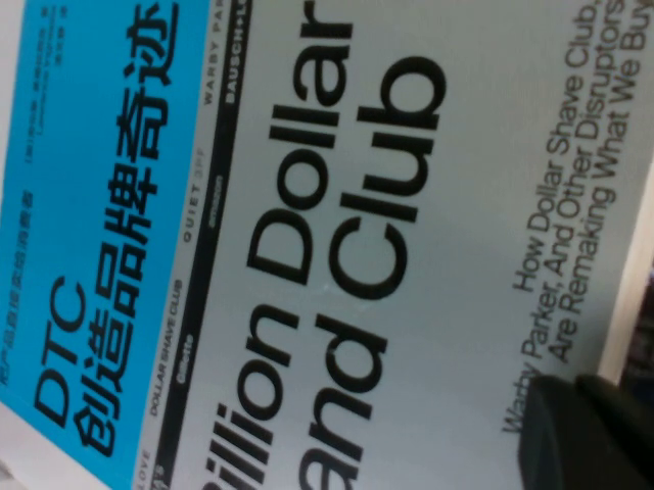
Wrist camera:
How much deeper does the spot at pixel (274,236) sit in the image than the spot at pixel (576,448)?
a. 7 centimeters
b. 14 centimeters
a. 7 centimeters
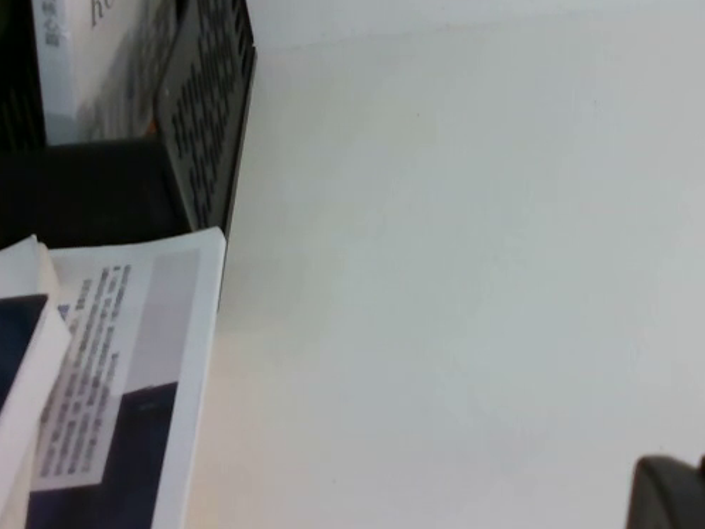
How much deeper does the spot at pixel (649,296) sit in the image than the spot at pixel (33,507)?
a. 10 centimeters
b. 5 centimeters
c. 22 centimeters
a. 10 centimeters
